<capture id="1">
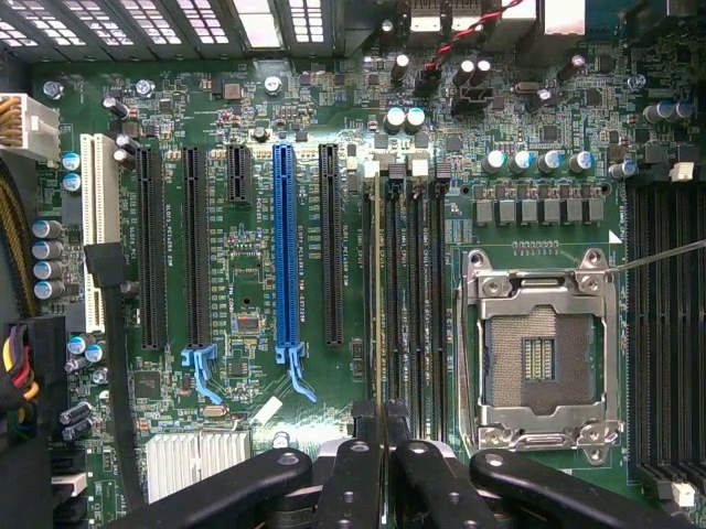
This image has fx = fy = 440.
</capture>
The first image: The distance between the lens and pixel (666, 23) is 0.187 meters.
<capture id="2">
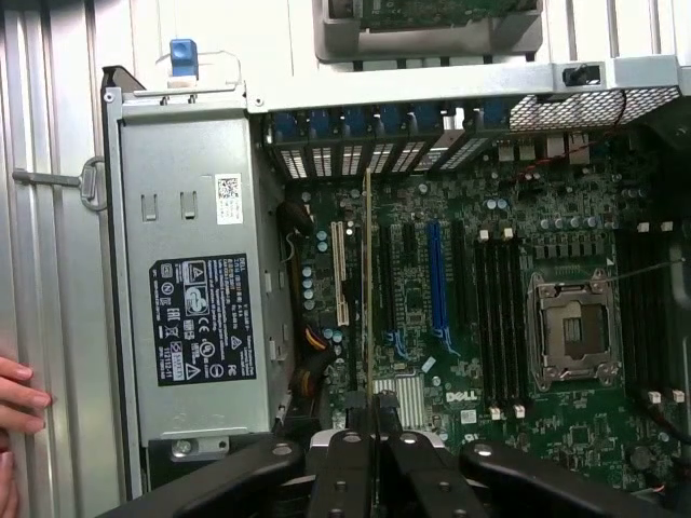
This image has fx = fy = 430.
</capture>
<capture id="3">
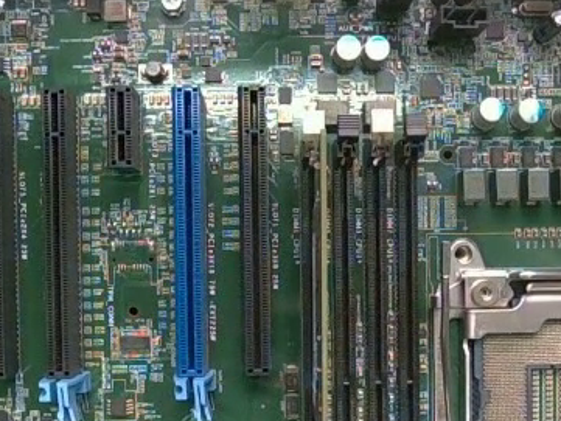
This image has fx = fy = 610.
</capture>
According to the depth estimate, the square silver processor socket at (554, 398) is 0.193 meters from the camera.
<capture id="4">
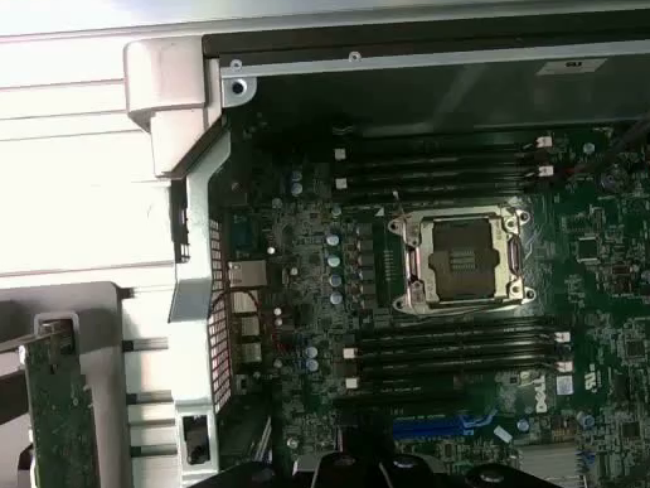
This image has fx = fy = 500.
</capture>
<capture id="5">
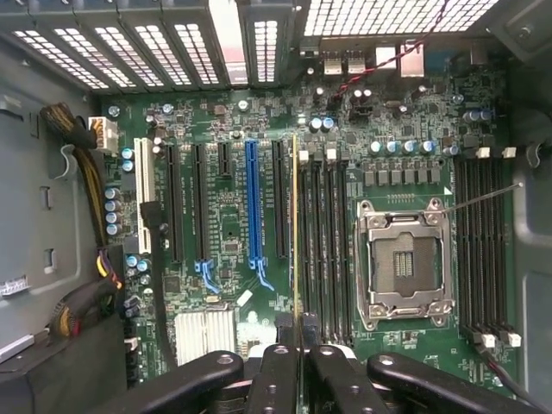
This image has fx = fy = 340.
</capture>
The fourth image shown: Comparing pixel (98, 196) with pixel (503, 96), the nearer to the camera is pixel (503, 96).
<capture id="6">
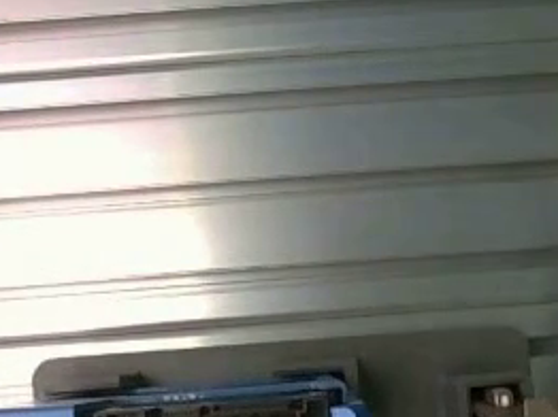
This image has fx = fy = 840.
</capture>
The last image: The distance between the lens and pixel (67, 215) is 0.384 meters.
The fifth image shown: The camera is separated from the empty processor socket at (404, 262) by 0.268 meters.
